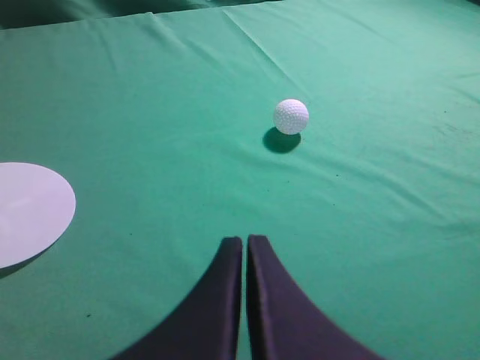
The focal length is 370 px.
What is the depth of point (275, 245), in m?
0.316
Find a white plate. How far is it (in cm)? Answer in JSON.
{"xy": [37, 199], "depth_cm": 33.3}
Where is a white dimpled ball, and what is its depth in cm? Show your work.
Position in the image: (290, 115)
Endpoints: (291, 99), (291, 134)
Apparent size = 134 - 99 = 35 px
Actual size: about 3.9 cm
Depth = focal length * actual size / apparent size = 370 * 3.9 / 35 = 41.2 cm
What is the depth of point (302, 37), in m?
0.625
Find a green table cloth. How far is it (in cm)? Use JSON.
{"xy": [147, 108], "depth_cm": 45.3}
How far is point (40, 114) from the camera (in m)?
0.431
